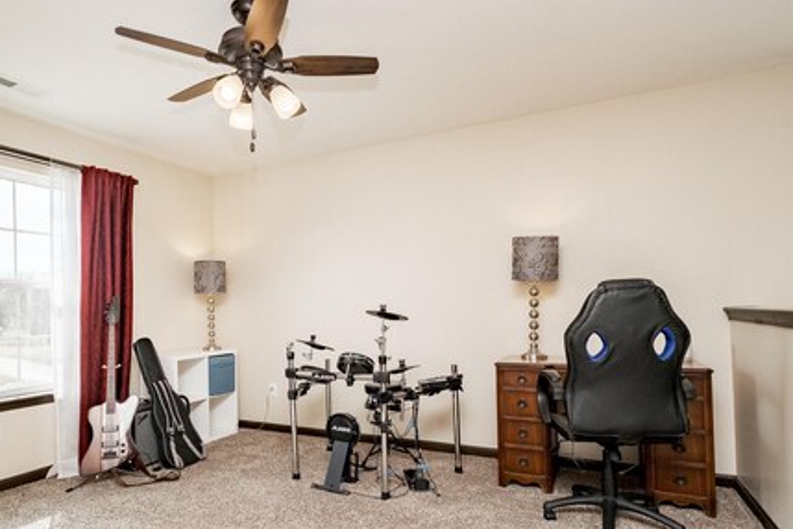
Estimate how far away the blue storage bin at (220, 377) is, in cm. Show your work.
Edge pixels: (221, 353), (222, 396)
Actual size ≈ 37.1 cm
Size in the image = sqrt((222 - 221)^2 + (396 - 353)^2) = 43 px
Focal length ≈ 520 px
Distance = focal length * actual size / size in the image = 520 * 37.1 / 43 = 448.7 cm
